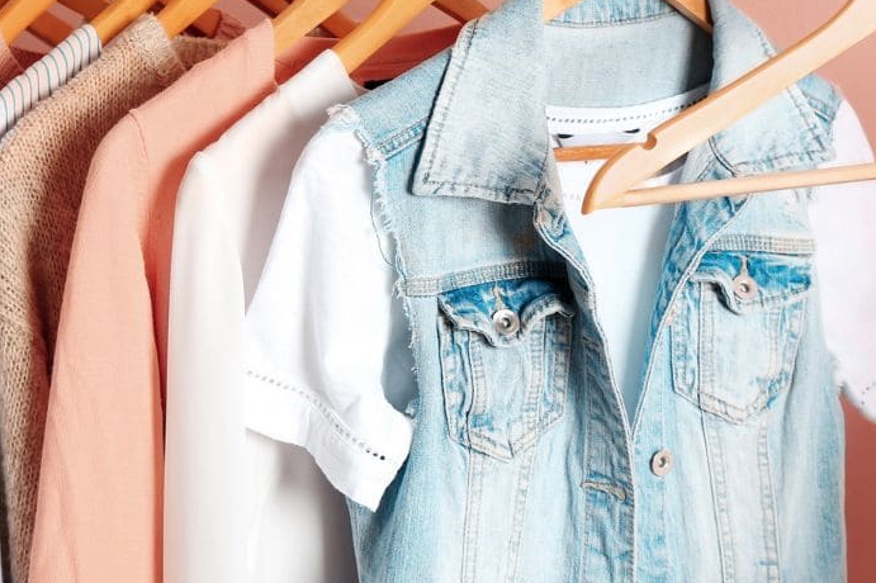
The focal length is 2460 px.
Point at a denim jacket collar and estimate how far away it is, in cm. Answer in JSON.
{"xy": [514, 107], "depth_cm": 160.2}
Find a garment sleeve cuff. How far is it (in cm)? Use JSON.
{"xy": [330, 436], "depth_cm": 155.4}
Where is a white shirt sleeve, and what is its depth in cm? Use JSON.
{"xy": [331, 328], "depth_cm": 155.0}
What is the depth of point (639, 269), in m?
1.727
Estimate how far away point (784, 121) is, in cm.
165.3
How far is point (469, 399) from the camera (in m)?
1.572
